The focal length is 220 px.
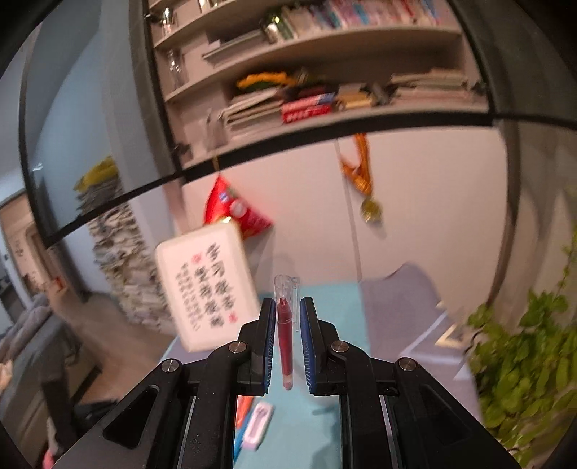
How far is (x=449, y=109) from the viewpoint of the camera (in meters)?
0.393

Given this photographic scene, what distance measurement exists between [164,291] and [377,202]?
0.561 m

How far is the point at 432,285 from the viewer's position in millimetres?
395

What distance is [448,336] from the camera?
0.275m

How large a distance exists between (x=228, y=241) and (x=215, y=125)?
17.70 inches

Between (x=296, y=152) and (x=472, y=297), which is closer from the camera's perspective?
(x=296, y=152)

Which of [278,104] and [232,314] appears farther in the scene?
[278,104]

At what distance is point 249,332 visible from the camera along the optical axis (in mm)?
92

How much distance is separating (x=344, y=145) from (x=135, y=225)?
37.00 inches

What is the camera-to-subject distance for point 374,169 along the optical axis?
521 millimetres

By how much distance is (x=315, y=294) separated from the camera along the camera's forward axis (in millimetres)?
493

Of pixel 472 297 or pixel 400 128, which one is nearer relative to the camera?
pixel 400 128

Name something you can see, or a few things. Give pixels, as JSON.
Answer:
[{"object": "red pen", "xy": [285, 324]}]

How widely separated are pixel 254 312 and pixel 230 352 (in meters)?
0.341

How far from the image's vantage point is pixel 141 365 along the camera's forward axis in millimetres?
1008

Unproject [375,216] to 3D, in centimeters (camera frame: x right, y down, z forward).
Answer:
(23.7, -7.9, 55.9)

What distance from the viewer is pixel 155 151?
0.583 m

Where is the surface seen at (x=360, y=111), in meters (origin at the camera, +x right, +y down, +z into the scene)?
(0.190, -0.349, 0.476)
